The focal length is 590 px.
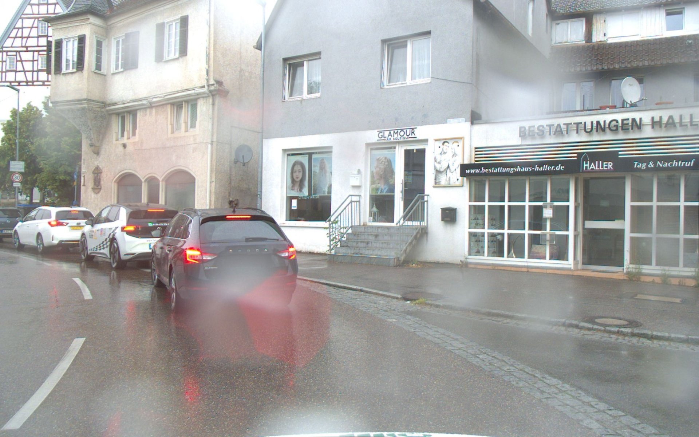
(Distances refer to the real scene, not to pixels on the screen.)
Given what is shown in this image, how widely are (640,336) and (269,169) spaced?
46.6 feet

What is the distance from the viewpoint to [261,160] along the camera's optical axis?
19.6 metres

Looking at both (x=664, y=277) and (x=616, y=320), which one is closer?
(x=616, y=320)

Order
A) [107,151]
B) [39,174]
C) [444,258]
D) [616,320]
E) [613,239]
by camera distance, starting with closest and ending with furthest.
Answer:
[616,320] → [444,258] → [613,239] → [107,151] → [39,174]

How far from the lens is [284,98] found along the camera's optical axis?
1964 centimetres

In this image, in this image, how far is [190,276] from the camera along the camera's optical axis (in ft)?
25.9

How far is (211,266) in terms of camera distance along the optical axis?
7916 mm

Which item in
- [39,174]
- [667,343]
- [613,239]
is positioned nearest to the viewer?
[667,343]

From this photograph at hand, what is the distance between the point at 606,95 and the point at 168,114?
683 inches

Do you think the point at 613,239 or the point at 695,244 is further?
the point at 613,239

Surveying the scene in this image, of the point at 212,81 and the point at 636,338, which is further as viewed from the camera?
the point at 212,81

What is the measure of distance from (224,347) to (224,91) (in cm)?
1533

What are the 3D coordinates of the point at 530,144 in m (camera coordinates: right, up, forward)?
(4.45, 1.70, 14.92)

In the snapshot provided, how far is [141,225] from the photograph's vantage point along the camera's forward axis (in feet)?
46.4

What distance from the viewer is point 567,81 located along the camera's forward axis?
2382 centimetres

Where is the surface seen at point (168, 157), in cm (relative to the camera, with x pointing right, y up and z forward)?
(-747, 219, 2347)

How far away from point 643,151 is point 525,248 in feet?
11.5

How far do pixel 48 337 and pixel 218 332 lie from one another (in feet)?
6.65

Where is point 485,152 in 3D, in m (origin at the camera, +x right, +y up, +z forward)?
(3.48, 1.59, 15.65)

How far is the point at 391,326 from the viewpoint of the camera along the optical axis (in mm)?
7901

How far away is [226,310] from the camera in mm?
8412

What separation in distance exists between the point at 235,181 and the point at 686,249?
15.4 m

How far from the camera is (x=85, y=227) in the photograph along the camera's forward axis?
18.8 metres
